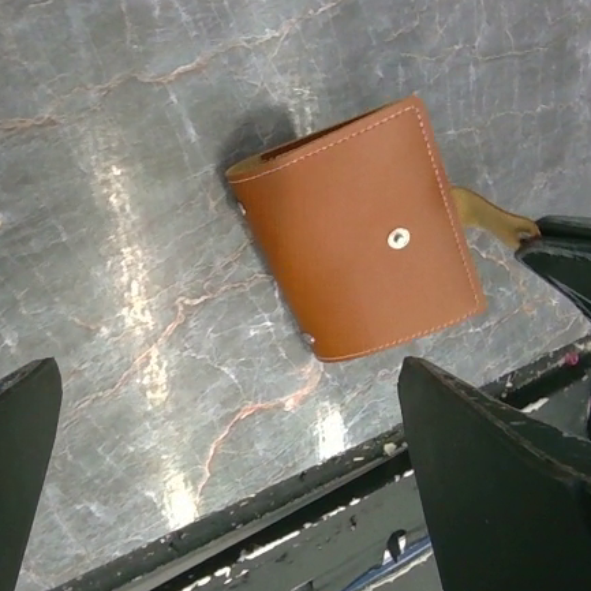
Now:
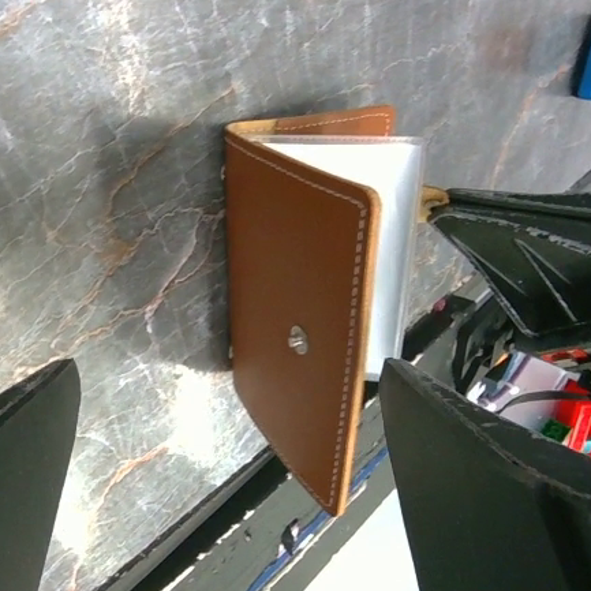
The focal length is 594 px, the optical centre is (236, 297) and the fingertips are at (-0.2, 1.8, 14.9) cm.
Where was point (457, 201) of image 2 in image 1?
[551, 233]
